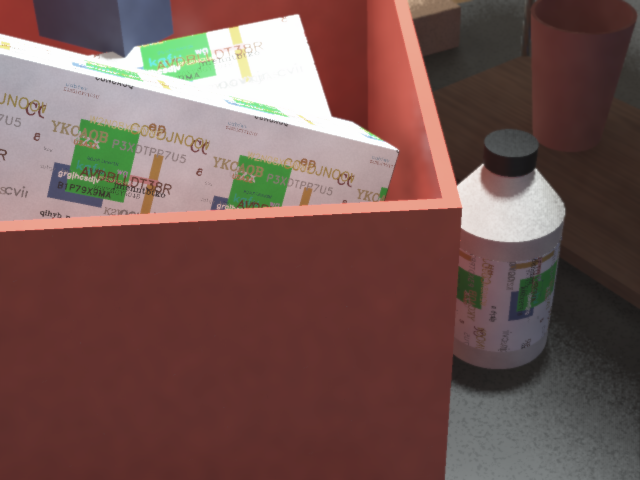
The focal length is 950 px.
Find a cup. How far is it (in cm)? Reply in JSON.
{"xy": [576, 68], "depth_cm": 71.5}
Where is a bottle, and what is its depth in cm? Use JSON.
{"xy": [506, 255], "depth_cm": 53.9}
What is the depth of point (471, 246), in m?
0.546
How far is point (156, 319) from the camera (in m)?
0.384
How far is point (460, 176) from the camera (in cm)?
74.7
